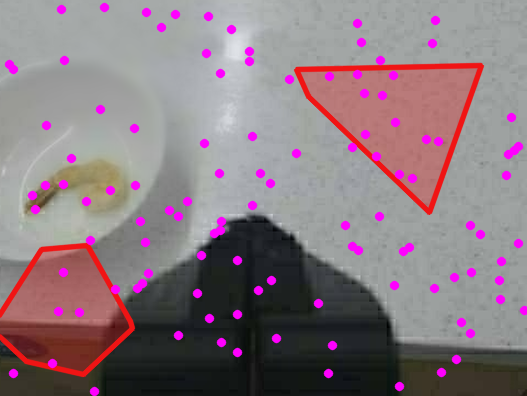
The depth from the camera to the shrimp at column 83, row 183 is 0.44 meters.
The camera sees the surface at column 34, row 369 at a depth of 0.65 meters.
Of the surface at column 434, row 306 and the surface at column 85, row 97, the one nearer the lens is the surface at column 434, row 306.
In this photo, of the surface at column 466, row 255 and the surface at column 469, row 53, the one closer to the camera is the surface at column 466, row 255.
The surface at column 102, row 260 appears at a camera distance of 0.43 meters.
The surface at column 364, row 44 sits 0.48 meters from the camera.
